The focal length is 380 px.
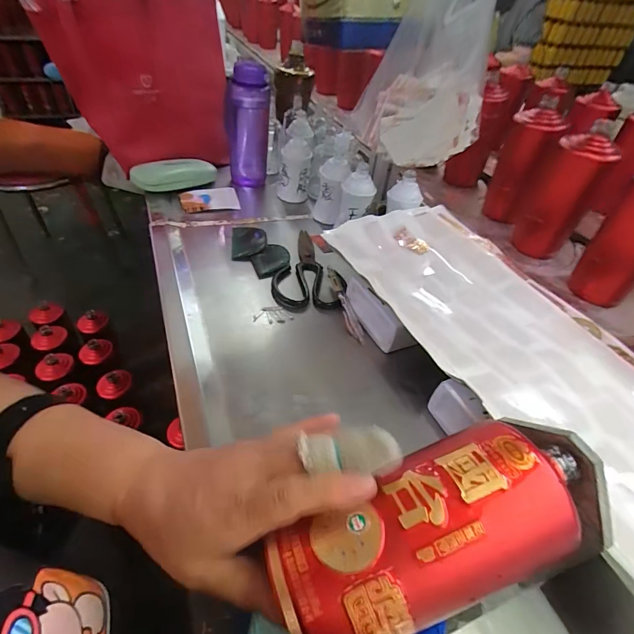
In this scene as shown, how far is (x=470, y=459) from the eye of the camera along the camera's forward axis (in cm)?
21.8

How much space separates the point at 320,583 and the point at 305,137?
0.689 m

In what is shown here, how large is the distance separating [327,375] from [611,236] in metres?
0.414

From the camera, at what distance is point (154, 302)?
5.883 feet

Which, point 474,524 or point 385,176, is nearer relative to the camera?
point 474,524

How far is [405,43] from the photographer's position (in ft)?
1.566

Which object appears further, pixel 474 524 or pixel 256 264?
pixel 256 264

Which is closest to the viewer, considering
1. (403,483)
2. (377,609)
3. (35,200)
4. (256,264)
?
(377,609)

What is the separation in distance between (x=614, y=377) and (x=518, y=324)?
4.01 inches

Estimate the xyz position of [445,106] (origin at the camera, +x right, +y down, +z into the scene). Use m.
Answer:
(0.167, -0.276, 0.501)

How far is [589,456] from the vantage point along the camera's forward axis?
240mm

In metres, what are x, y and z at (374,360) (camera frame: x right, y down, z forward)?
(0.069, 0.054, 0.459)

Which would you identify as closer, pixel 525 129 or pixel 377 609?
pixel 377 609

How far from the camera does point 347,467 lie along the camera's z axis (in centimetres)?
20.6

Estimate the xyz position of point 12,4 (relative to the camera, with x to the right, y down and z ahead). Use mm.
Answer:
(-1521, -1559, 1898)

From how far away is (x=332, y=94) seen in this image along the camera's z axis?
1.092 m

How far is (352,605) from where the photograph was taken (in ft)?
0.602

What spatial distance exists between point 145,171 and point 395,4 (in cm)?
42.7

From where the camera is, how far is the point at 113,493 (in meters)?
0.234

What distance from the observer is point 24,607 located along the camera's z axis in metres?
0.184

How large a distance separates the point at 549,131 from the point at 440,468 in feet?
1.935

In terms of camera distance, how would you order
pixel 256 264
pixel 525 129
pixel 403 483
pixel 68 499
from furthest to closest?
pixel 525 129
pixel 256 264
pixel 68 499
pixel 403 483

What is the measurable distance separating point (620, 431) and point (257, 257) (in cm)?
46.8
